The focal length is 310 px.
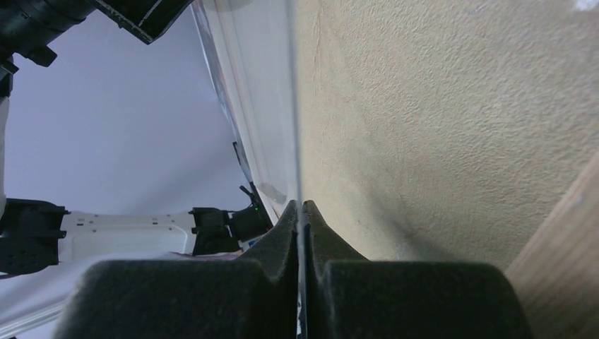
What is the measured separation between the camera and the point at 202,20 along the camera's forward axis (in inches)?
20.45

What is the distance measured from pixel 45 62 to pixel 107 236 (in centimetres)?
26.4

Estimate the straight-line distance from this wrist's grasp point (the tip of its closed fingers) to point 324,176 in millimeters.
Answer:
48

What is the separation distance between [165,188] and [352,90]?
0.800m

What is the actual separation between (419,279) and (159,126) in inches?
31.69

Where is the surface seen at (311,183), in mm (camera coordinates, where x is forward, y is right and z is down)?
(231, 5, 7)

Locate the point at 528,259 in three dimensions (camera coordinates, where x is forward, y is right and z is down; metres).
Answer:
(0.070, 0.051, 0.020)

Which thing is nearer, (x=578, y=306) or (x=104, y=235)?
(x=578, y=306)

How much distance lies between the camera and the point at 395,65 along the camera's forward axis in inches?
3.59

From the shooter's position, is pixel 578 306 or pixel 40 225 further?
pixel 40 225

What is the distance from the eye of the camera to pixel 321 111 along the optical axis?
160mm

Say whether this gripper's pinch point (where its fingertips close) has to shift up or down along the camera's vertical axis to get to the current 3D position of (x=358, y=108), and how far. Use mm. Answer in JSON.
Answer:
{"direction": "up", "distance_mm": 41}

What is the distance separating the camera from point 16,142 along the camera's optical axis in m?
0.641

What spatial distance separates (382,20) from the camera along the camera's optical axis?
0.292 ft

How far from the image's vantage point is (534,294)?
7.1cm

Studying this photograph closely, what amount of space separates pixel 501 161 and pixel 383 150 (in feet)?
0.164

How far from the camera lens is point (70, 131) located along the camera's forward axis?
0.670 m

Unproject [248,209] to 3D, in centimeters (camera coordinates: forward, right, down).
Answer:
(60.9, -11.1, 6.9)

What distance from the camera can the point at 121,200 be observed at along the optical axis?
2.563 ft

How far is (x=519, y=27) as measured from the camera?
0.054 meters

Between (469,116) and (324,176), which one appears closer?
(469,116)

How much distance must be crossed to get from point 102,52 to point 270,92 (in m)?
0.570

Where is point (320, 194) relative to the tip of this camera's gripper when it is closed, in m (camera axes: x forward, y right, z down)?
(0.068, 0.012, -0.001)

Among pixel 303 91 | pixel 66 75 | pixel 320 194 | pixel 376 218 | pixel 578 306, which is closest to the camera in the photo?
pixel 578 306

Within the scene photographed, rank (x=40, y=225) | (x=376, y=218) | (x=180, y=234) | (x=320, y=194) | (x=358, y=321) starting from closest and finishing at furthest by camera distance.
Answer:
(x=358, y=321) → (x=376, y=218) → (x=320, y=194) → (x=40, y=225) → (x=180, y=234)

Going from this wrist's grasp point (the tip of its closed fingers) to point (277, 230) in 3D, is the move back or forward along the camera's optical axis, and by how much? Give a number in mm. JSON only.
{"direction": "back", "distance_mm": 48}

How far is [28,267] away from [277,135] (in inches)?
16.52
